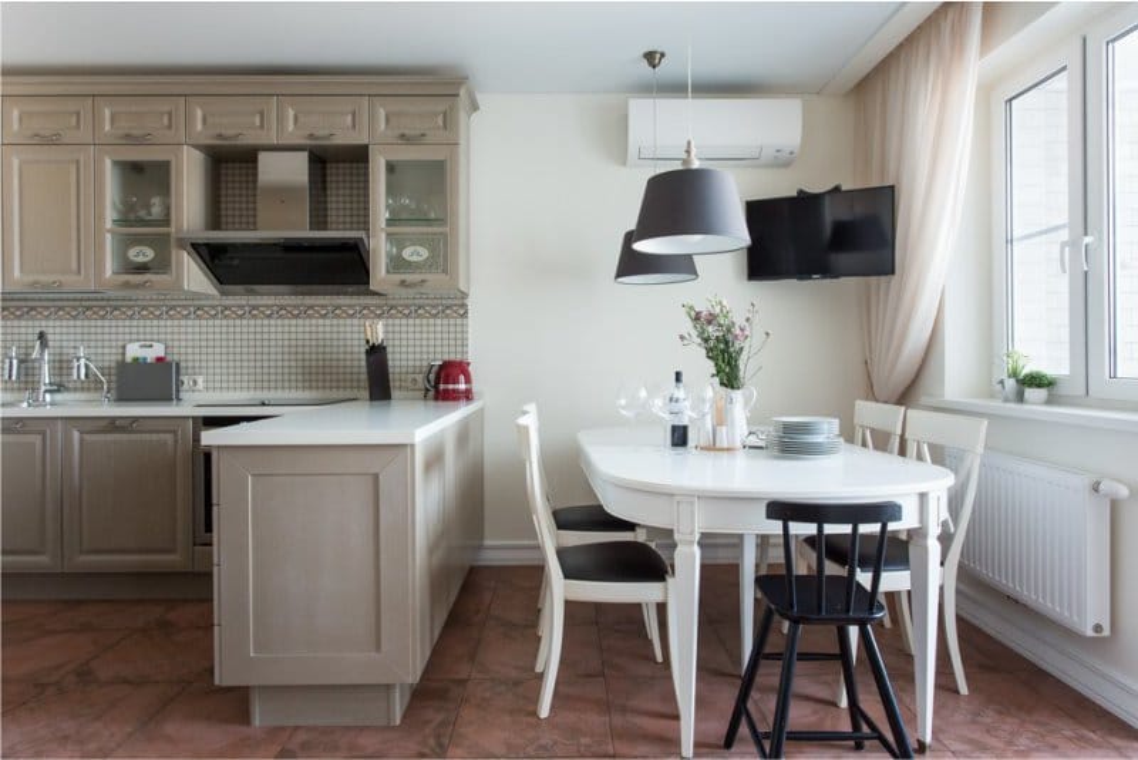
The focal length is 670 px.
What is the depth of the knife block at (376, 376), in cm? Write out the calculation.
Endpoints: (375, 343), (380, 401)
Physical span ≈ 29.2 cm
Span in the image = sqrt((380 - 375)^2 + (401 - 343)^2) = 58 px
Distance from the camera = focal length * physical span / span in the image = 670 * 29.2 / 58 = 337.3 cm
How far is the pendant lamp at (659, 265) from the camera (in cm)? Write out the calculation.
Endpoints: (614, 274), (698, 274)
Physical span ≈ 37.8 cm
Span in the image = 698 - 614 = 84 px
Distance from the camera = focal length * physical span / span in the image = 670 * 37.8 / 84 = 301.5 cm
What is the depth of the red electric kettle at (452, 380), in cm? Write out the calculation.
Endpoints: (424, 380), (473, 380)
Physical span ≈ 24.4 cm
Span in the image = 473 - 424 = 49 px
Distance from the camera = focal length * physical span / span in the image = 670 * 24.4 / 49 = 333.6 cm
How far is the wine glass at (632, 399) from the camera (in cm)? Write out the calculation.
Endpoints: (632, 384), (632, 420)
Physical span ≈ 15.8 cm
Span in the image = 420 - 384 = 36 px
Distance from the camera = focal length * physical span / span in the image = 670 * 15.8 / 36 = 294.1 cm
